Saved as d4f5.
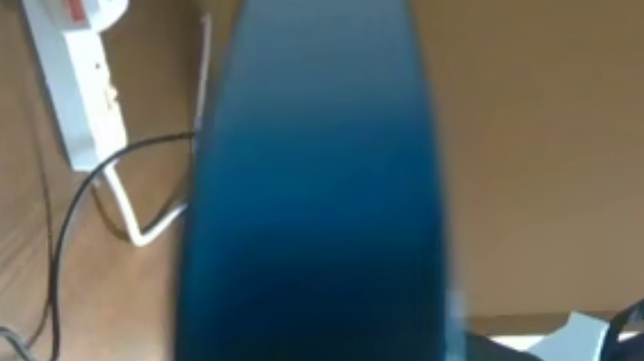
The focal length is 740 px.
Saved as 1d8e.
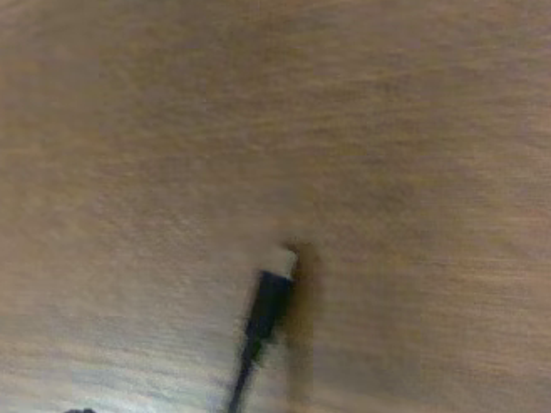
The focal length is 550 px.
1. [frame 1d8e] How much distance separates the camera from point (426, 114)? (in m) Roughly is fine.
Roughly 0.14 metres.
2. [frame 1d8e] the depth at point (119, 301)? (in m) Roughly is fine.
The camera is 0.18 metres from point (119, 301).
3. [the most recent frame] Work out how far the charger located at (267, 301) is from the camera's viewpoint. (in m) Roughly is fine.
About 0.15 metres.
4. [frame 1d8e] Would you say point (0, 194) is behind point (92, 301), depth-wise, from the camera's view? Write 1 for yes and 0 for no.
1
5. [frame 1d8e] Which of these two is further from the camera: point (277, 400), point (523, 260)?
Point (277, 400) is the more distant one.
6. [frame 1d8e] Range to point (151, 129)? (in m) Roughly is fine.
Estimated at 0.18 metres.
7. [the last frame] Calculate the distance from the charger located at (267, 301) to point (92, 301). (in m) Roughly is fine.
Approximately 0.08 metres.
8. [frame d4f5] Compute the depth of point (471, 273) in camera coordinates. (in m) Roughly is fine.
It's about 0.96 metres away.
